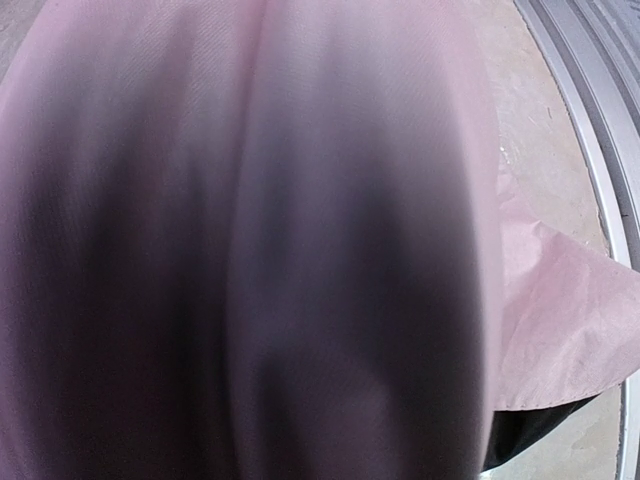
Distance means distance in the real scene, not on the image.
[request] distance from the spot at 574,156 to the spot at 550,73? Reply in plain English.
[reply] Between the spot at 574,156 and the spot at 550,73, the distance is 4.4 centimetres.
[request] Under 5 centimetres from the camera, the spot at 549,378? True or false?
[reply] False.
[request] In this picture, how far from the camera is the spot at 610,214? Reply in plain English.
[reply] The estimated depth of the spot at 610,214 from the camera is 10.4 centimetres.
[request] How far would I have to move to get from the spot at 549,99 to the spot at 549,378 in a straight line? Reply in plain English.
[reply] In the real scene, the spot at 549,99 and the spot at 549,378 are separated by 11.1 centimetres, point to point.
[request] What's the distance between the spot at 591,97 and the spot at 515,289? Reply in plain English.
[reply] The distance of the spot at 591,97 from the spot at 515,289 is about 10.4 centimetres.
